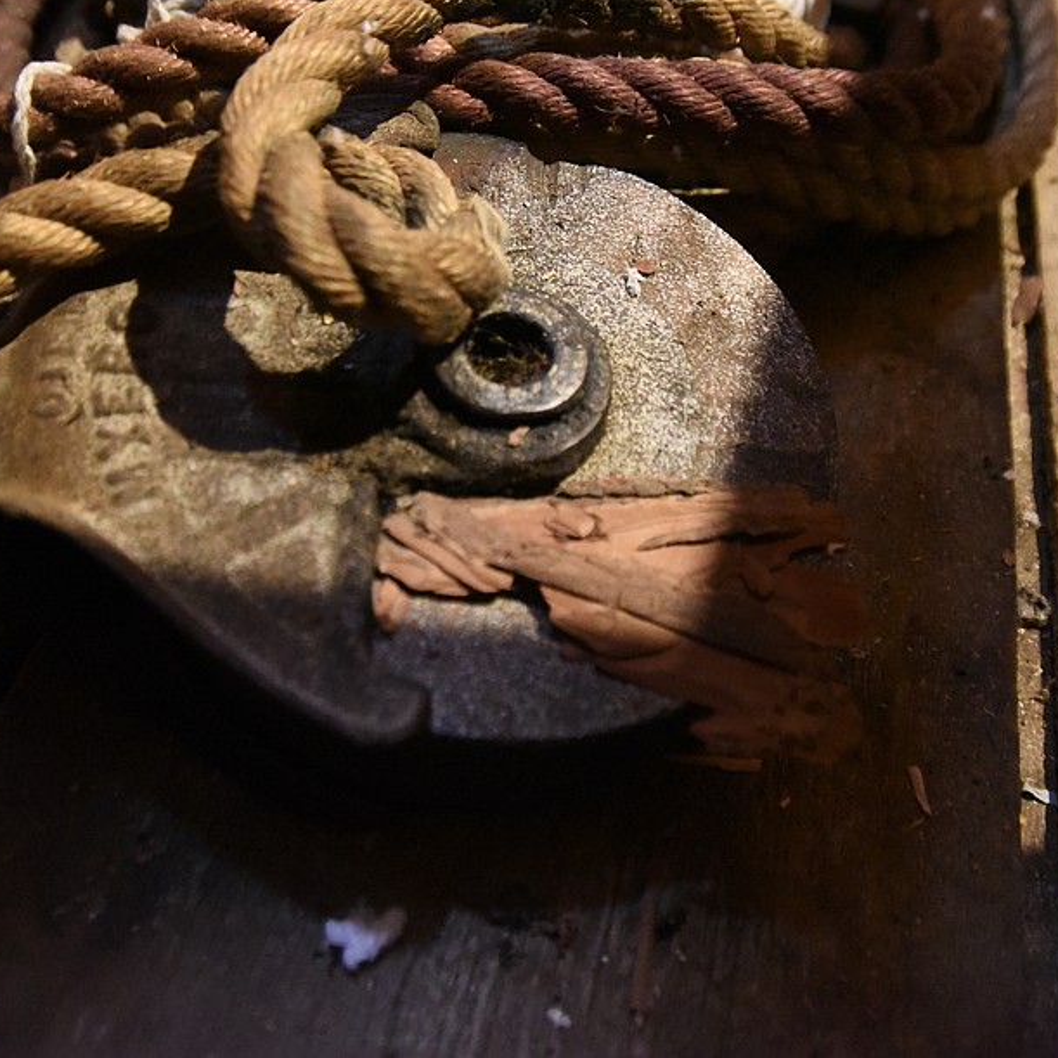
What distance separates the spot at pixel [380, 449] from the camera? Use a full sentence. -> In this image, the depth of the spot at pixel [380, 449] is roughly 342 mm.
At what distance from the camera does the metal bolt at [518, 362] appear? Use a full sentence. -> Along the camera's viewing axis, the metal bolt at [518, 362] is 351 mm out.
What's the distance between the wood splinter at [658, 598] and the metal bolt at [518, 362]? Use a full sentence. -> The distance of the wood splinter at [658, 598] from the metal bolt at [518, 362] is about 68 mm.
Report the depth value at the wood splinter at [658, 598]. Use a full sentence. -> The estimated depth of the wood splinter at [658, 598] from the camera is 326 mm.
